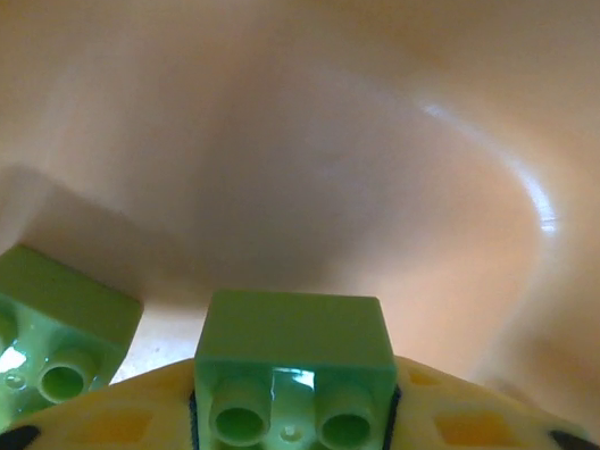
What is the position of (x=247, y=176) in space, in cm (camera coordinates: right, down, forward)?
(-1.2, -1.1, 9.6)

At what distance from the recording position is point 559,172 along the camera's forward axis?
103 mm

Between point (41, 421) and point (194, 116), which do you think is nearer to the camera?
point (41, 421)

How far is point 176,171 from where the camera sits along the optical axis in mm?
93

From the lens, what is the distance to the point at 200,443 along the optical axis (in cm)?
7.8

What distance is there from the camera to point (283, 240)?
0.102 m

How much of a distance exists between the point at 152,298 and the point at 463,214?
0.076m

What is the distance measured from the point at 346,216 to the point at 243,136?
0.030 metres

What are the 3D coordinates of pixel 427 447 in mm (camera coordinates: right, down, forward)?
(18, 30, 61)

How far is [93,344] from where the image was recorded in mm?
92

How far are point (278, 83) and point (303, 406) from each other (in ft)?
0.203

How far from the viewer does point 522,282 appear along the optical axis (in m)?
0.117

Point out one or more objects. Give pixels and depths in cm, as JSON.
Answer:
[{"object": "light-green square plastic brick", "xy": [296, 383], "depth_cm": 7.4}]

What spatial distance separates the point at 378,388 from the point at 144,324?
59mm

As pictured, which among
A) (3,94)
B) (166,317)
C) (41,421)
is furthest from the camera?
(166,317)

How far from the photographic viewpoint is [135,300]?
0.103 m

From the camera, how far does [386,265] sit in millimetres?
109

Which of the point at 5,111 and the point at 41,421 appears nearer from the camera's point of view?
the point at 41,421
